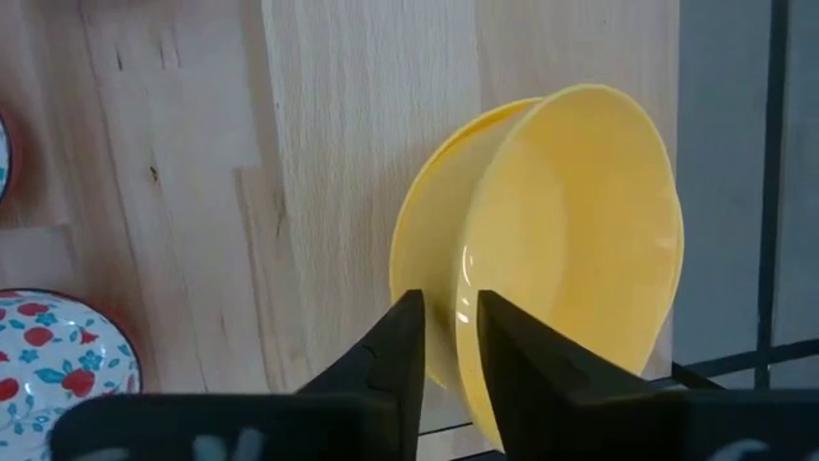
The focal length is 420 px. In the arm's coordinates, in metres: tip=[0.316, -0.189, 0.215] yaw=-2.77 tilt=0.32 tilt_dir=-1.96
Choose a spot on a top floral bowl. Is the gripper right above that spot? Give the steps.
Top floral bowl: at (69, 364)
Spot straight below the gripper: (394, 252)
Offset right in the picture ≈ -0.205 m
Offset up in the picture ≈ -0.097 m
Picture right, in the arm's axes = (cos(yaw), sin(yaw)) = (cos(-2.77), sin(-2.77)) = (-0.932, -0.363)
Picture up, in the arm's axes = (-sin(yaw), cos(yaw)) = (0.363, -0.932)
Move = offset right × picture right + offset up × picture up = -0.205 × (-0.932, -0.363) + (-0.097) × (0.363, -0.932) = (0.156, 0.165) m
Target = tip + move = (0.316, -0.189) + (0.156, 0.165) = (0.472, -0.024) m
Distance to move = √(0.156² + 0.165²) = 0.227 m
Lined up (within 0.02 m)? 0.227 ≥ 0.02, so no
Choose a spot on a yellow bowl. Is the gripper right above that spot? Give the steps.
Yellow bowl: at (570, 245)
Spot straight below the gripper: (394, 252)
Offset right in the picture ≈ 0.072 m
Offset up in the picture ≈ 0.004 m
Picture right, in the arm's axes = (cos(yaw), sin(yaw)) = (cos(-2.77), sin(-2.77)) = (-0.932, -0.363)
Picture up, in the arm's axes = (-sin(yaw), cos(yaw)) = (0.363, -0.932)
Move = offset right × picture right + offset up × picture up = 0.072 × (-0.932, -0.363) + 0.004 × (0.363, -0.932) = (-0.066, -0.030) m
Target = tip + move = (0.316, -0.189) + (-0.066, -0.030) = (0.250, -0.219) m
Distance to move = √((-0.066)² + (-0.030)²) = 0.072 m
Lined up (within 0.02 m)? 0.072 ≥ 0.02, so no
